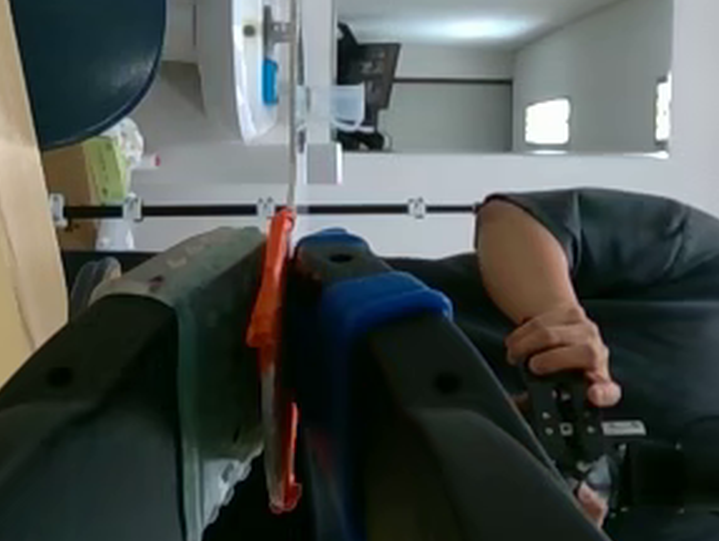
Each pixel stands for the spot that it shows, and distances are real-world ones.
<question>need distance the point at <262, 3> to the point at <491, 227>
Tell me briefly.</question>
<answer>Somewhere around 1.64 metres.</answer>
<question>If you measured straight from the point at <169, 323> to the point at <649, 298> with a ruler, what would you get? Tell me briefly.</question>
<answer>Close to 1.07 metres.</answer>
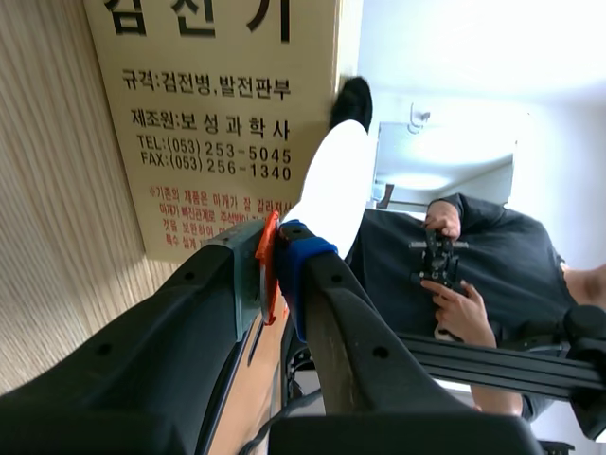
<question>need distance the point at <511, 360> to the point at <32, 233>
Tell me briefly.</question>
<answer>Somewhere around 0.86 metres.</answer>
<question>If you measured straight from the point at <72, 340> to the point at <489, 106> with a ruler, what would you get? Tell me briefly.</question>
<answer>Close to 2.84 metres.</answer>
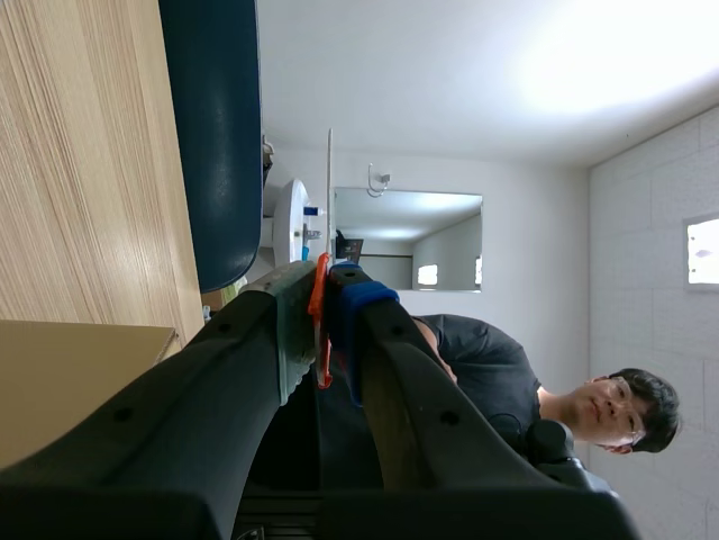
<question>need distance the point at <317, 221> to the point at <181, 163>
Tell me briefly.</question>
<answer>Somewhere around 2.17 metres.</answer>
<question>If you measured straight from the point at <76, 240> to the point at <665, 222> with a ruler, what would you get? Tell me briefly.</question>
<answer>Close to 2.49 metres.</answer>
